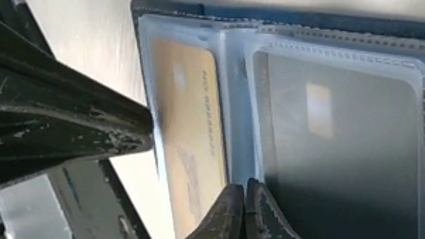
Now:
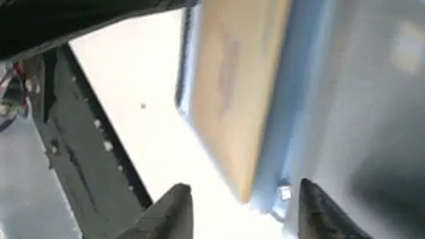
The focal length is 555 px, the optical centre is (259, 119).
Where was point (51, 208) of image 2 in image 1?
[46, 210]
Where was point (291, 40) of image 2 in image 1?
moved
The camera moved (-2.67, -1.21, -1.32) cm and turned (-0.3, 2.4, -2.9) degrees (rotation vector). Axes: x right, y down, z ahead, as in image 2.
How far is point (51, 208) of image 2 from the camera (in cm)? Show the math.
Same point in image 1: (46, 210)
Lens distortion: small
Without the rotation = (46, 210) rotated by (0.3, -2.4, 2.9) degrees = (15, 197)
Parallax in x = 15 - 51 = -36 px
Pixels from centre = 15 - 259 = -244 px
Depth = (focal length * move right - pixels from centre * move ahead) / parallax = (555 * (-2.67) - (-244) * (-1.32)) / (-36) = (-1481.85 - 322.08) / (-36) = -1803.93 / (-36) = 50.1 cm
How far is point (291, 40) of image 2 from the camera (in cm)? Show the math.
Same point in image 1: it moved, so can't triangulate
Estimated depth ≈ 15.2 cm
